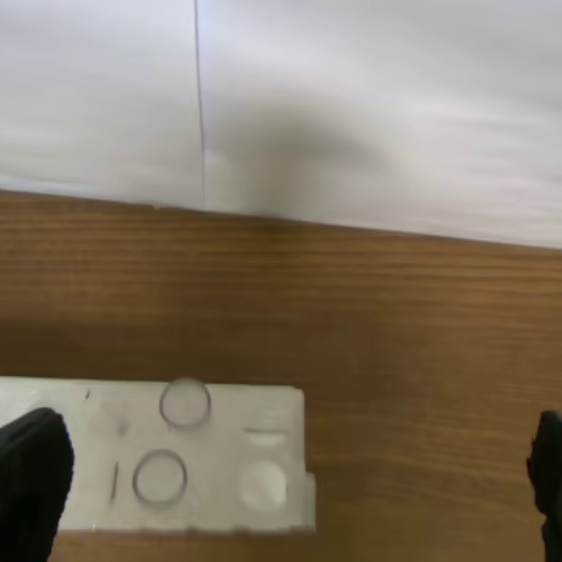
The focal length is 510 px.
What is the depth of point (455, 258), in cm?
36.5
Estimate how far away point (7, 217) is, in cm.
33.6
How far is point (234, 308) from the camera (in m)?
0.33
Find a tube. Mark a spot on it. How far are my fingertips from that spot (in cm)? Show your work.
Where the fingertips would meet: at (300, 443), depth ≈ 9.9 cm
Tube: at (184, 401), depth ≈ 20.8 cm
Forward = object depth - fingertip depth = 20.8 - 9.9 = 10.9 cm
Right of the fingertips ≈ -4.7 cm
Down from the fingertips ≈ 1.7 cm
Straight-line distance = sqrt(forward^2 + right^2 + down^2) = sqrt(10.9^2 + (-4.7)^2 + 1.7^2) = 12.0 cm
